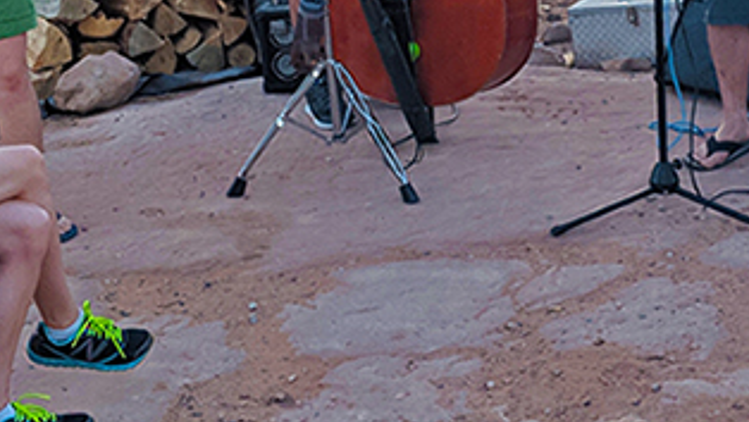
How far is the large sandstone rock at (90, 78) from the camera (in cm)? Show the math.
Edge pixels: (50, 97), (141, 80)
True span ≈ 38.5 cm
Span in pixels = √((141 - 50)² + (97 - 80)²) = 93 px
Focal length ≈ 1690 px
Distance = focal length · true span / span in pixels = 1690 · 38.5 / 93 = 699.6 cm
